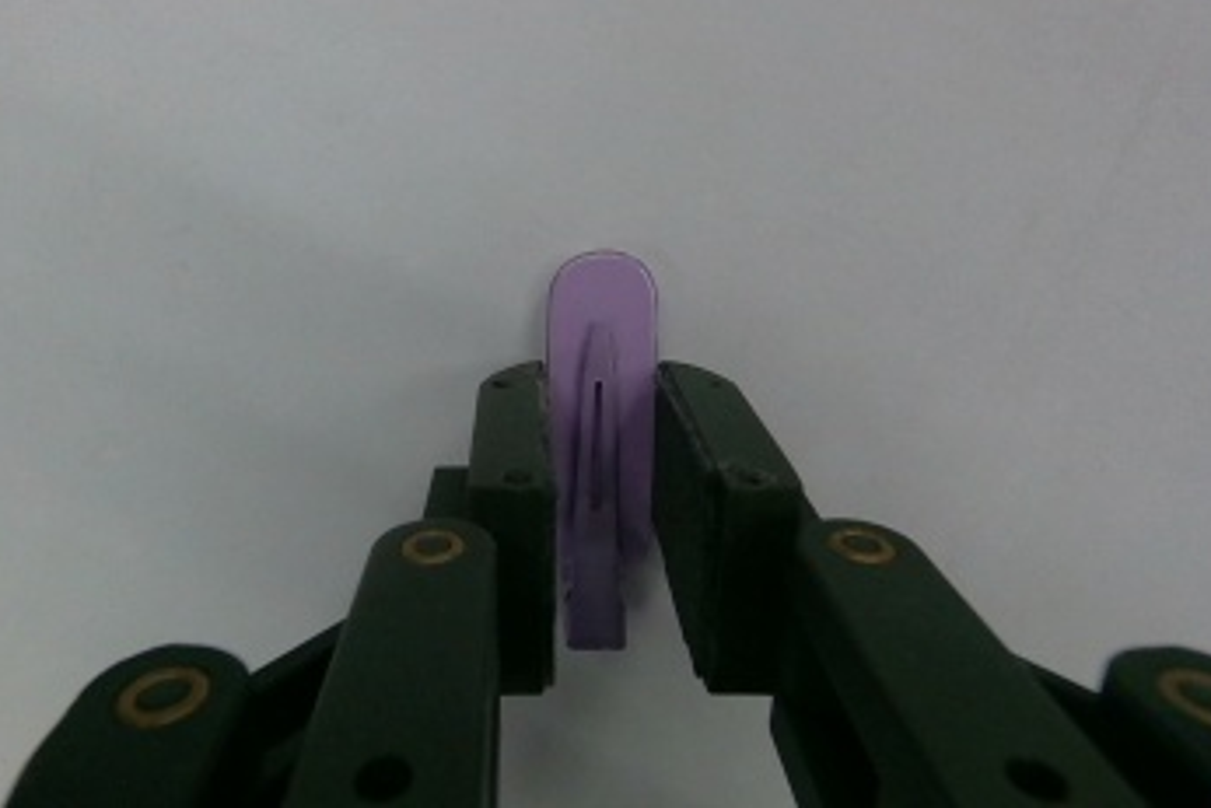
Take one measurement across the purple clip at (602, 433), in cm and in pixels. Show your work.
Real span ≈ 5.2 cm
Edge pixels: (602, 253), (602, 648)
Span in the image = 648 - 253 = 395 px
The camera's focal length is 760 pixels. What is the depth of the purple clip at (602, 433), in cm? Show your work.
Distance = focal length × real span / span in the image = 760 × 5.2 / 395 = 10.0 cm
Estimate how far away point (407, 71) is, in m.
0.106
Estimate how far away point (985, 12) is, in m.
0.106
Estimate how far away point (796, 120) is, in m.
0.107
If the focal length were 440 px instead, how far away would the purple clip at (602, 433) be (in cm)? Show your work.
Distance = focal length × real span / span in the image = 440 × 5.2 / 395 = 5.8 cm
